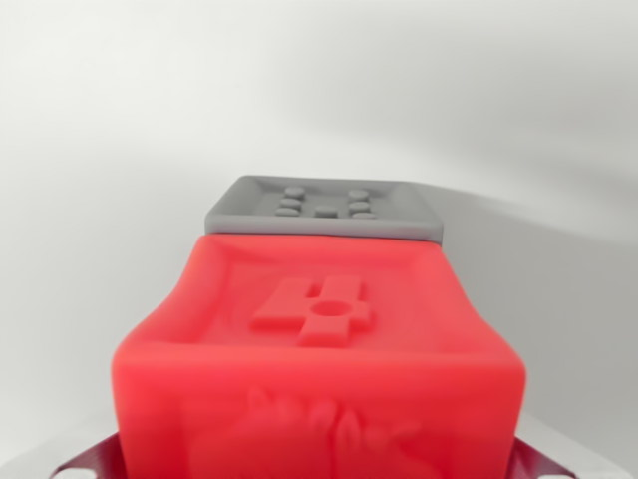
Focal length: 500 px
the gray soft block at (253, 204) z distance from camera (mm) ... 138
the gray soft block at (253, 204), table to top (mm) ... 54
